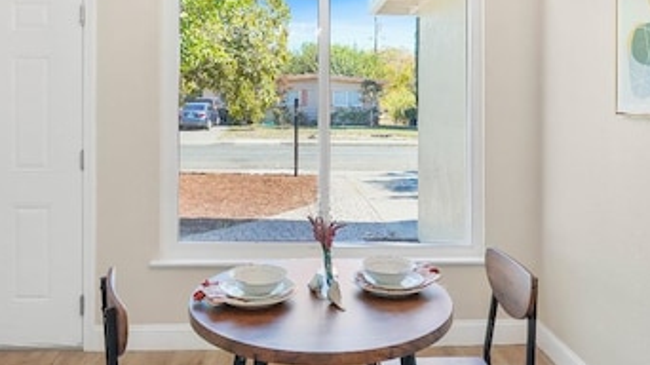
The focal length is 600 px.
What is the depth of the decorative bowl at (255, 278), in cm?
182.1
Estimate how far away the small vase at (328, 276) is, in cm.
186.0
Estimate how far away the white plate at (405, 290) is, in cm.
183.9
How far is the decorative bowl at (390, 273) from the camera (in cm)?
190.6
